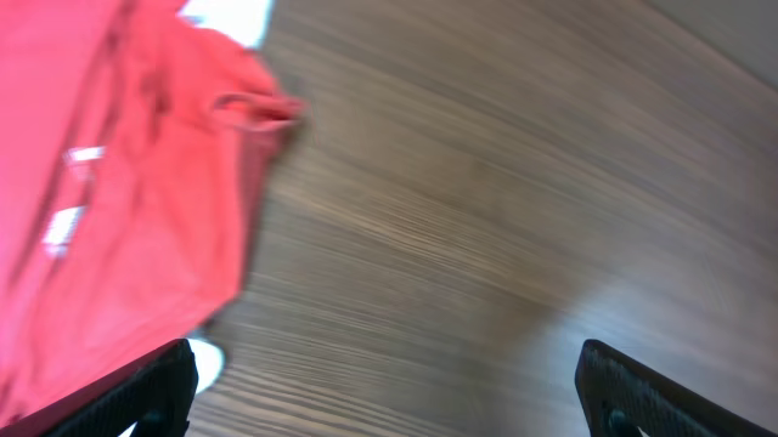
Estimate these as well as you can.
Straight-line range from the fingertips to the red cloth at (130, 83): 25.2 centimetres.
